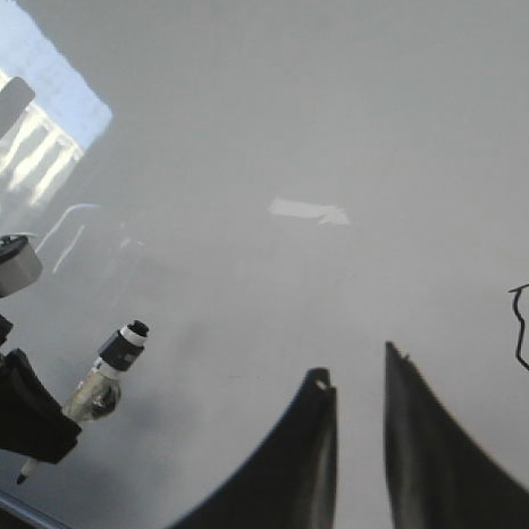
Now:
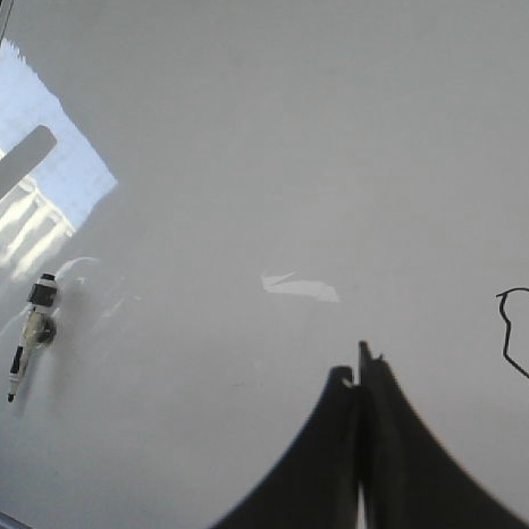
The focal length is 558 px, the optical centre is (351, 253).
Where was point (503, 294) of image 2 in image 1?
[517, 290]
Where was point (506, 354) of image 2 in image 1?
[519, 355]
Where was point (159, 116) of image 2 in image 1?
[152, 57]
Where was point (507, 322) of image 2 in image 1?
[521, 321]
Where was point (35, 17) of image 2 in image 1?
out of view
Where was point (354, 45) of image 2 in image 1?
out of view
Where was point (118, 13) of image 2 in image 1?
out of view
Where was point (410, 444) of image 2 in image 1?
on the gripper
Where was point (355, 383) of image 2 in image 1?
on the gripper
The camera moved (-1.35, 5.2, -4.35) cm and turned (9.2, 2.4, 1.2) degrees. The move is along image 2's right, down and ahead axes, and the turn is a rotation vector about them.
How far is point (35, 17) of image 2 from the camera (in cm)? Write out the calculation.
In image 1: out of view, so can't triangulate
Depth by eye ≈ 74.0 cm
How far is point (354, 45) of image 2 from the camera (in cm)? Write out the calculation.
In image 1: out of view, so can't triangulate
Depth by eye ≈ 52.9 cm
